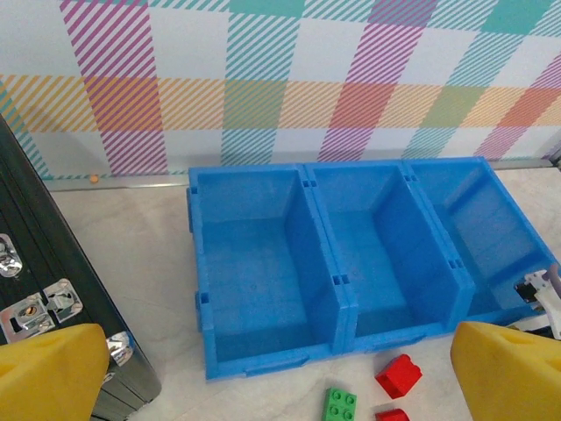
Would a person carrying the black case @ (46, 246) over to the small green lego @ (339, 408) have to move it toward the right or the left side of the photo? right
Is the black case @ (46, 246) positioned on the right or on the left of the blue tray @ (326, 260), as seen in the image? left
Is the blue tray @ (326, 260) farther from or closer to the camera than the black case @ (46, 246)? State which. farther
